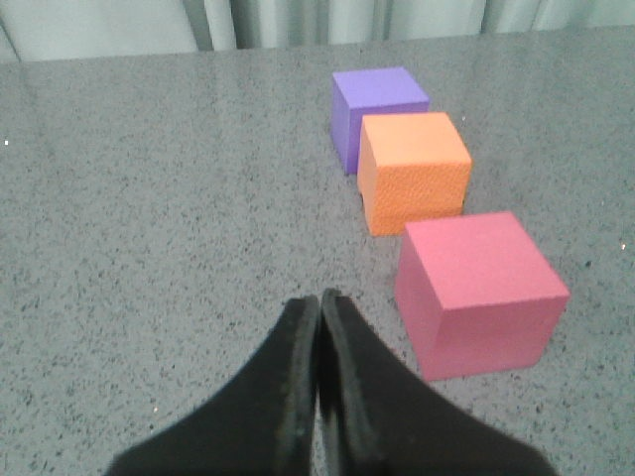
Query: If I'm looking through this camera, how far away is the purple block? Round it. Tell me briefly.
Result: The depth is 35 centimetres.
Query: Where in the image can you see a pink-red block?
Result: (481, 292)
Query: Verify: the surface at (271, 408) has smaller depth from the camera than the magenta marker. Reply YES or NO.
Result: There isn't a magenta marker in this view.
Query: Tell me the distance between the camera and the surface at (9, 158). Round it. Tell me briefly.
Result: 41 centimetres or so.
